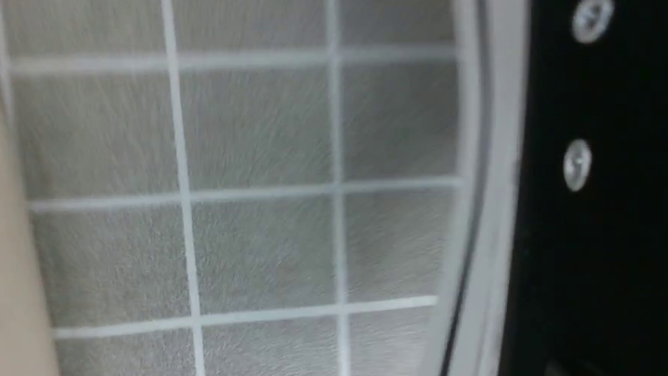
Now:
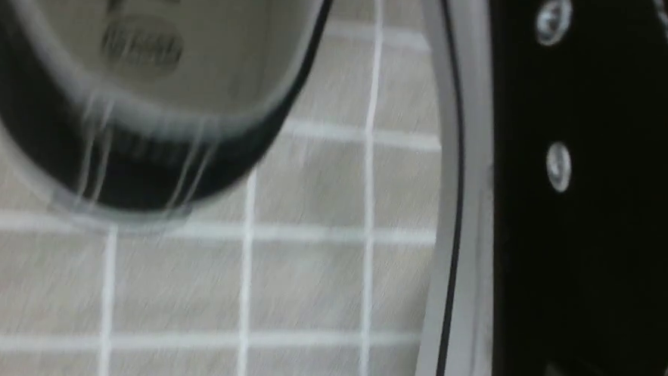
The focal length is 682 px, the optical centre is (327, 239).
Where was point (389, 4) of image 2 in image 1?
out of view
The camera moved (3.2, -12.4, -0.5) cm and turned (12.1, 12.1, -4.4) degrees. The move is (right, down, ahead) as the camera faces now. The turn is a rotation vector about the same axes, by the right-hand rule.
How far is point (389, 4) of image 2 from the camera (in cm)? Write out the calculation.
In image 1: out of view, so can't triangulate
Estimated depth ≈ 28.8 cm
